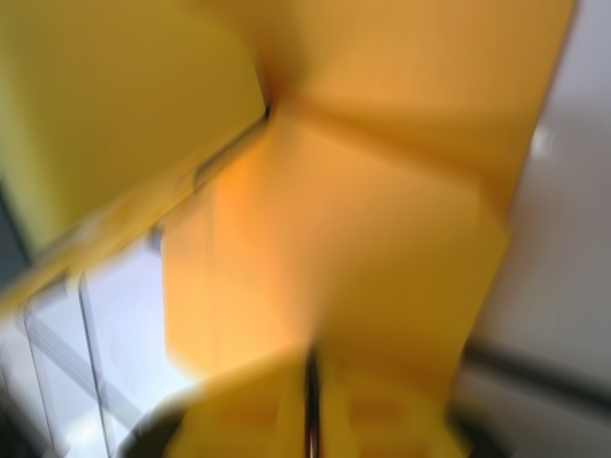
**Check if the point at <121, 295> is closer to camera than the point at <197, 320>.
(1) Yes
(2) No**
2

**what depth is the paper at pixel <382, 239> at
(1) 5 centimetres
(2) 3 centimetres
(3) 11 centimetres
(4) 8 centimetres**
4

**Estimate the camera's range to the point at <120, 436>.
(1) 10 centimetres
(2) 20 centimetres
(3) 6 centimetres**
2

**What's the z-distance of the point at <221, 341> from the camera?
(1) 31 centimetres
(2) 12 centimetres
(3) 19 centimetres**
2

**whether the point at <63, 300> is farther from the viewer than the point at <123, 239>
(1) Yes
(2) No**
1

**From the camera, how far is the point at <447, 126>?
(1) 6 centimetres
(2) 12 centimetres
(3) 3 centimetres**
1

